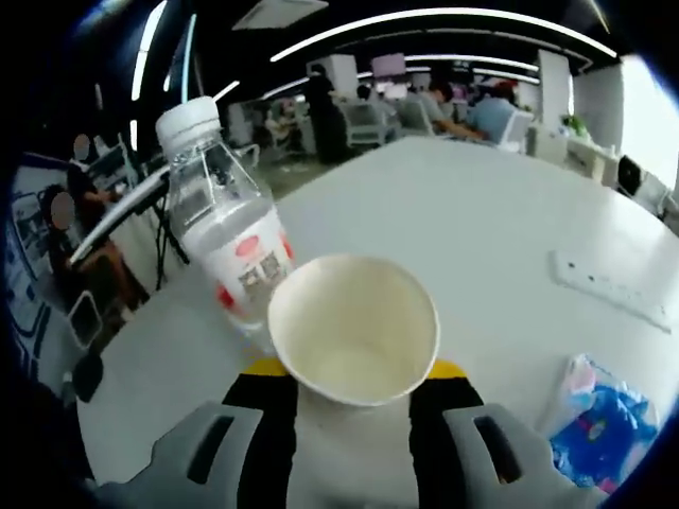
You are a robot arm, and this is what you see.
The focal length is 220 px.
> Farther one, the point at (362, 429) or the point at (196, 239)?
the point at (362, 429)
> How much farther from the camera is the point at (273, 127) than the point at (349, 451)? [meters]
3.336 m
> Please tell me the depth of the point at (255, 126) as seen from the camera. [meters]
3.803 m
